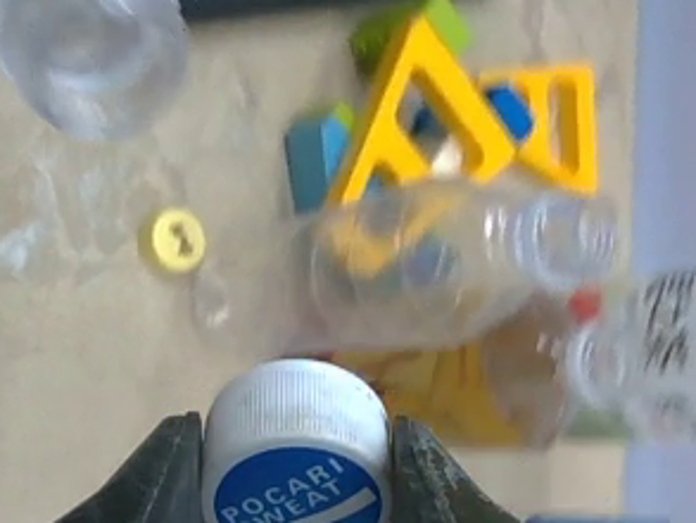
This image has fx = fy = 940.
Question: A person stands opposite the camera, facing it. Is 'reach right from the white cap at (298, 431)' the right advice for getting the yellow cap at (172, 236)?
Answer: Yes

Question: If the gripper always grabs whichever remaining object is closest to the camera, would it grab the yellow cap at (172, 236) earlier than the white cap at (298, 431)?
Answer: No

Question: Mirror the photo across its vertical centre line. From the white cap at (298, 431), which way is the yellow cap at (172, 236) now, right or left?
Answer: Right

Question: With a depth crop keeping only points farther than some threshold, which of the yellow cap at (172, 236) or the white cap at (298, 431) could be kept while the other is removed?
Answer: The yellow cap

